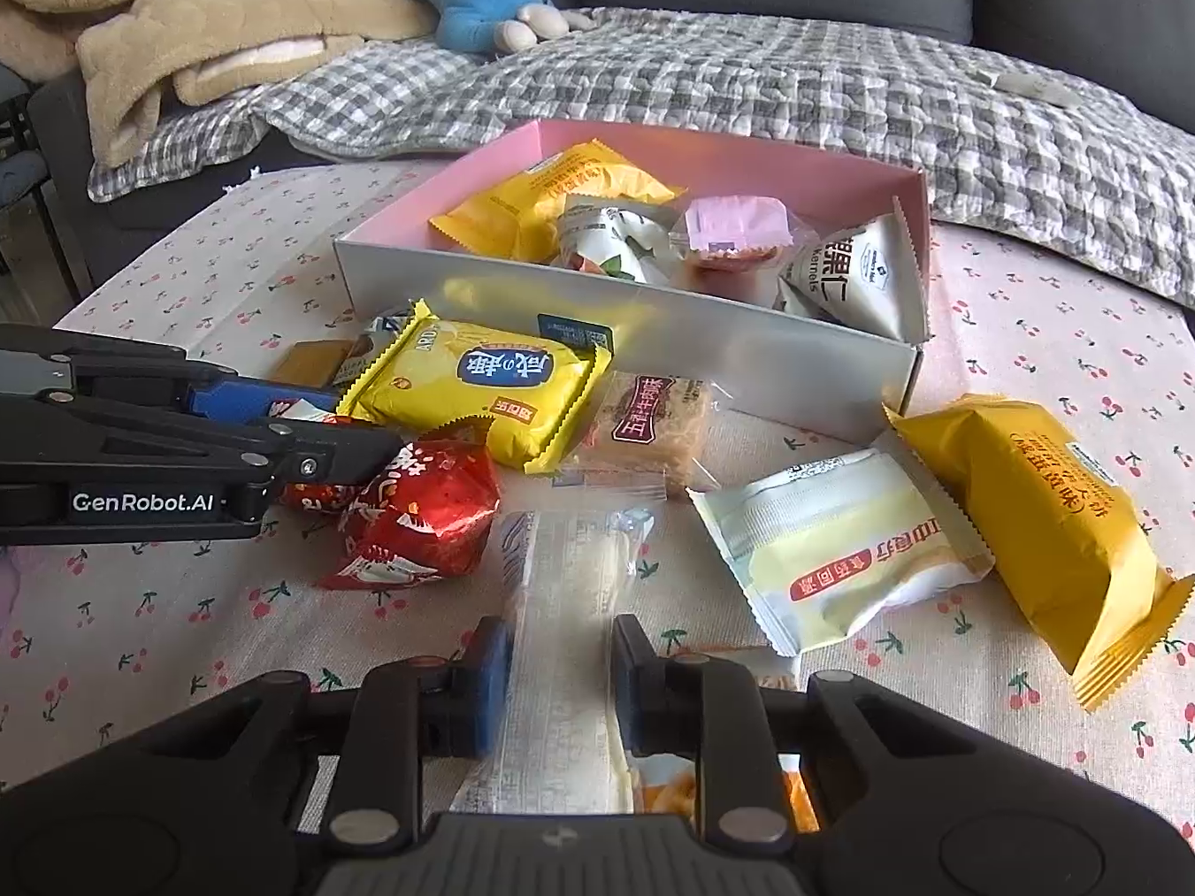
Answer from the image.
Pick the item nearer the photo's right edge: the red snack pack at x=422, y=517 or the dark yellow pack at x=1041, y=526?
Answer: the dark yellow pack
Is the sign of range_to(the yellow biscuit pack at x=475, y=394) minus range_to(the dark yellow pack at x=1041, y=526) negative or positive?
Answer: positive
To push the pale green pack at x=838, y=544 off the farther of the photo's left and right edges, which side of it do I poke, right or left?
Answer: right
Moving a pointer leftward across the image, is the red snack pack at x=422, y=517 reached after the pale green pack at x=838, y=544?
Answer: yes
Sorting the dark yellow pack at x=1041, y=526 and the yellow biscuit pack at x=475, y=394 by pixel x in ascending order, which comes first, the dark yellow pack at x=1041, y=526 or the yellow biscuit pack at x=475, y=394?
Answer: the yellow biscuit pack
